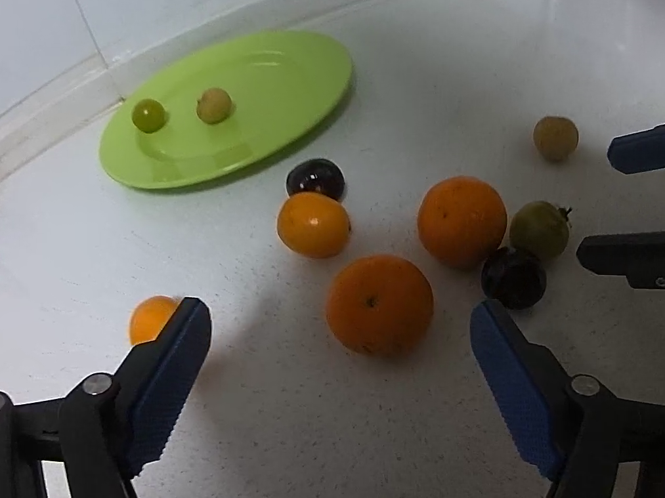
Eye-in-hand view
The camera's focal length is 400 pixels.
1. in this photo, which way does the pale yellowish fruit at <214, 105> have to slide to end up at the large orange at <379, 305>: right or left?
right
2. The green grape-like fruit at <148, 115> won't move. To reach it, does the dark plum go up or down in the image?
up
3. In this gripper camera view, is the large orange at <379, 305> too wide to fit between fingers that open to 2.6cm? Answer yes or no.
Yes
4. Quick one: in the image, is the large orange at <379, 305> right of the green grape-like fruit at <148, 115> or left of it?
right
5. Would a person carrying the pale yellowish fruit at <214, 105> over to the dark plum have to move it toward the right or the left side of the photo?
right
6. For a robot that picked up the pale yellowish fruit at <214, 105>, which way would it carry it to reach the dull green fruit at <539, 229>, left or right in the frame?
right
